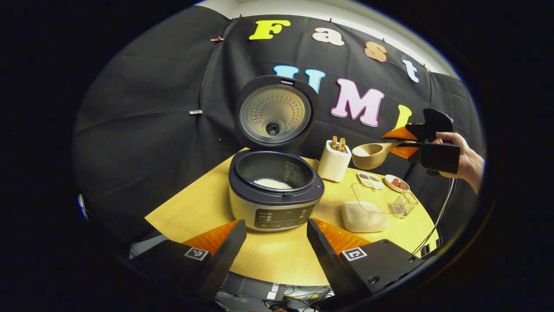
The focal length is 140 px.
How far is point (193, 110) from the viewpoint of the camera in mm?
751

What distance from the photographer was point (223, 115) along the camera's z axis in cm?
84.3

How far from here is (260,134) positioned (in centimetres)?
41.1

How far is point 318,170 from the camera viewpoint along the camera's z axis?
2.183 ft

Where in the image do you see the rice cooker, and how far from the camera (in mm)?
(276, 193), 264 mm

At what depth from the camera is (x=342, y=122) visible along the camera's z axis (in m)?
0.776

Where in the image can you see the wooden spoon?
(371, 155)

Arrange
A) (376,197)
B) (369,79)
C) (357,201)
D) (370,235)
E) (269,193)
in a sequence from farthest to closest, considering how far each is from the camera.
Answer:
(369,79) > (376,197) > (357,201) > (370,235) > (269,193)

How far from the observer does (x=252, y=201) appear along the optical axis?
243 millimetres

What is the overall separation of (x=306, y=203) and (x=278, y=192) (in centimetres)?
6.2

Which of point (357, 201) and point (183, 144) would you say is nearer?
point (357, 201)

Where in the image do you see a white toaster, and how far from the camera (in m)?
(333, 163), 0.580 m

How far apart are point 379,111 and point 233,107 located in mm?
989

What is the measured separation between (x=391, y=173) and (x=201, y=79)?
1.606 meters

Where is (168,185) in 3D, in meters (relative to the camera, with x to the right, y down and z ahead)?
(-0.711, 0.189, 0.686)

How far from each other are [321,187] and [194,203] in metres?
0.373

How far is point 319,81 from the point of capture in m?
0.709

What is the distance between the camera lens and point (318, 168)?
0.700 meters

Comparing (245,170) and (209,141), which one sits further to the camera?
(209,141)

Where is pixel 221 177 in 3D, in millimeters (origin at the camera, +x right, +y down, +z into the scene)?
(-222, 80, 518)
